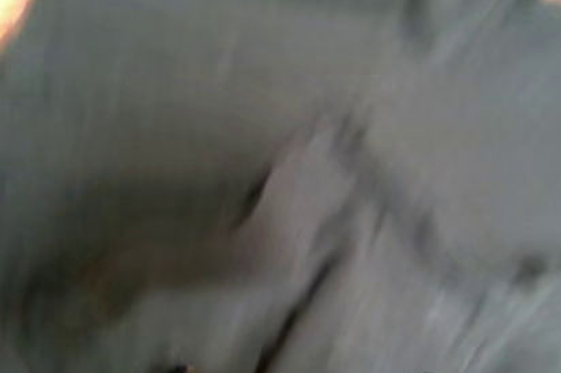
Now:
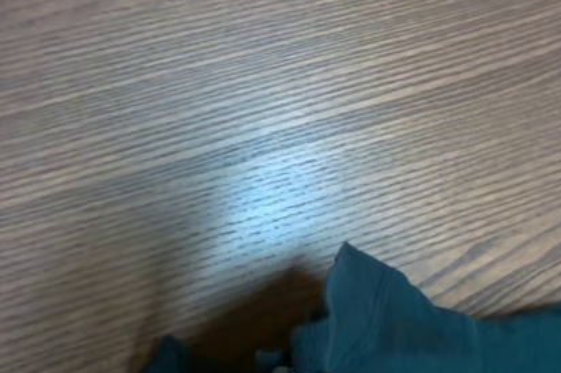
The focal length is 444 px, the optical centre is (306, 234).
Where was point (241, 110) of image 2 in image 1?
out of view
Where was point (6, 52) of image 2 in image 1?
out of view
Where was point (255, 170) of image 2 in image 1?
out of view
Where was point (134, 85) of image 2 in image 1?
out of view
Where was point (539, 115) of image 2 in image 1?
out of view
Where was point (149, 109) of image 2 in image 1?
out of view
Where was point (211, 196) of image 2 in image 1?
out of view
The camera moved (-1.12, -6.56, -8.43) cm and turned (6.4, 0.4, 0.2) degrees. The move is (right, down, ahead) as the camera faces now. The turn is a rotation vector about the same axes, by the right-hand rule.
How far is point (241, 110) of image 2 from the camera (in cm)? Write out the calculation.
Same point in image 1: out of view, so can't triangulate
Estimated depth ≈ 23.2 cm
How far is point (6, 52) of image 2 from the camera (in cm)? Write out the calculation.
Same point in image 1: out of view, so can't triangulate
Estimated depth ≈ 20.9 cm
